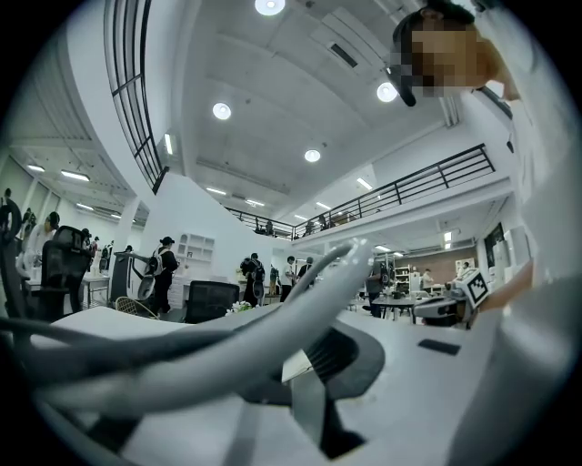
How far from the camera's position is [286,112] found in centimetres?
365.2

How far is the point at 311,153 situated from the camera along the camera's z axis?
162.88 inches

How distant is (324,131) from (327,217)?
339.8 centimetres

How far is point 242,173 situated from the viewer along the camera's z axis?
6561mm

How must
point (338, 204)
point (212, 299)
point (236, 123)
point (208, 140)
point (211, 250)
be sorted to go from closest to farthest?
point (212, 299), point (211, 250), point (236, 123), point (208, 140), point (338, 204)

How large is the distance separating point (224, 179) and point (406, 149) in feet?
27.153

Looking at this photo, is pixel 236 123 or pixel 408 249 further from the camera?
pixel 408 249

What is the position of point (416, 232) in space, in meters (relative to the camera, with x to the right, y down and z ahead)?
(3.745, -0.008, 3.289)

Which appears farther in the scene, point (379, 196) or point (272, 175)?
point (272, 175)

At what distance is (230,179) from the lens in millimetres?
6886

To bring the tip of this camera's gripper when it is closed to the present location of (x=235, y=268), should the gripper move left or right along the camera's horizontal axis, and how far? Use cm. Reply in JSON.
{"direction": "left", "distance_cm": 167.2}

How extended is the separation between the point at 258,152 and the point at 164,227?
4.559 meters

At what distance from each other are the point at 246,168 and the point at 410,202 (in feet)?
21.928

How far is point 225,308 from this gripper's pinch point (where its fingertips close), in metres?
1.384

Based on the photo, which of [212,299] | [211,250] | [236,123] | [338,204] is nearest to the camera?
[212,299]

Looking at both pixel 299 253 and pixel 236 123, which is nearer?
pixel 236 123

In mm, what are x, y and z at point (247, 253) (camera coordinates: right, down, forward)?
(-1407, 665, 4247)

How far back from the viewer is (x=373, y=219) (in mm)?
3416

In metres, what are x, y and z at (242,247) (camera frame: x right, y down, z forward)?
(-1.560, 0.454, 4.175)

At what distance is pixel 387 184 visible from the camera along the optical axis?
3486 mm

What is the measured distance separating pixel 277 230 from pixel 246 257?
314.5 cm

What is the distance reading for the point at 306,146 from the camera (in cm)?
488.3

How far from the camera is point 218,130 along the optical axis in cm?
424.6

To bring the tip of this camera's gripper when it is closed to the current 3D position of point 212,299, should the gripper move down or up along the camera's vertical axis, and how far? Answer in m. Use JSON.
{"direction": "down", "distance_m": 0.588}

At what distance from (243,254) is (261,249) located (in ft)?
2.279

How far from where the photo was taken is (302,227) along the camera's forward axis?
7330mm

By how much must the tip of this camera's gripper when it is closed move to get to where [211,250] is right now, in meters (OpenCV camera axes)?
(-2.266, 0.453, 3.407)
